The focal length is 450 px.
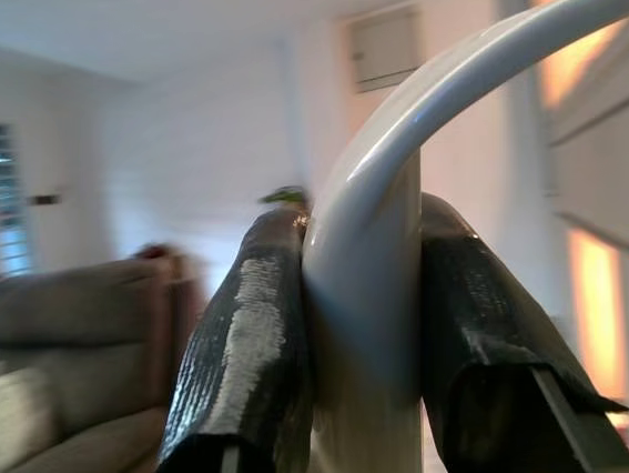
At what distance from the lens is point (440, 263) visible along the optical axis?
65 millimetres

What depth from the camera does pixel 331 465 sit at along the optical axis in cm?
8.2

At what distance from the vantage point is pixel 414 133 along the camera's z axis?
0.196 feet

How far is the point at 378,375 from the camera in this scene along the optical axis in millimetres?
71

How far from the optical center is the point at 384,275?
65mm

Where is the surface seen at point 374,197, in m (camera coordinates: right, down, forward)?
(0.008, -0.005, 0.061)

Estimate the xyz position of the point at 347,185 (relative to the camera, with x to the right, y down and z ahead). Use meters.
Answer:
(0.005, -0.007, 0.062)

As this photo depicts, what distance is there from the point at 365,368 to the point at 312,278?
0.017 meters

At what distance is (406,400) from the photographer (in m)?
0.075

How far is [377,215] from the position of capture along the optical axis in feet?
0.204

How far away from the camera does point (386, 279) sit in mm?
65

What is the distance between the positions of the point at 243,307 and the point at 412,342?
0.092 ft

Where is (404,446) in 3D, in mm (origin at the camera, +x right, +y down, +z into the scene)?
(16, 37, 80)

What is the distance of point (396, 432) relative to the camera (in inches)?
3.04
